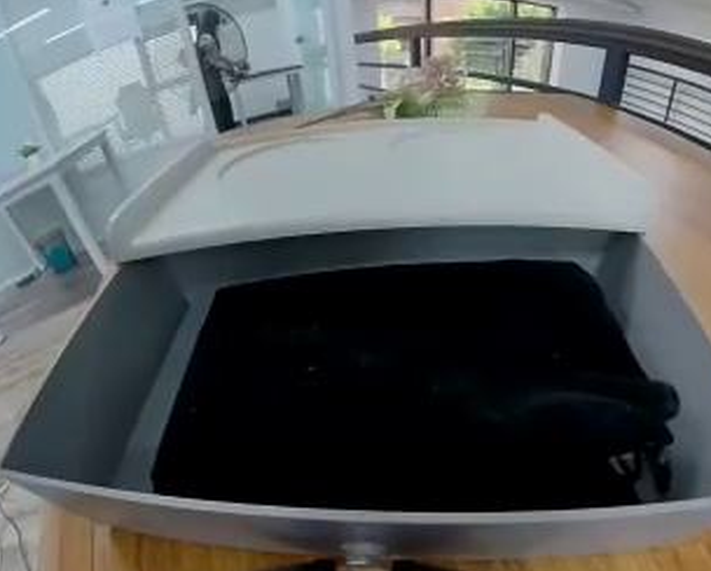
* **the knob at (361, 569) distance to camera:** 8 cm.
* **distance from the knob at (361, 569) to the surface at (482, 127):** 24 cm.
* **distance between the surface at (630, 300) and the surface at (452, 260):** 8 cm.
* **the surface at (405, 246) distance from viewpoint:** 16 cm.
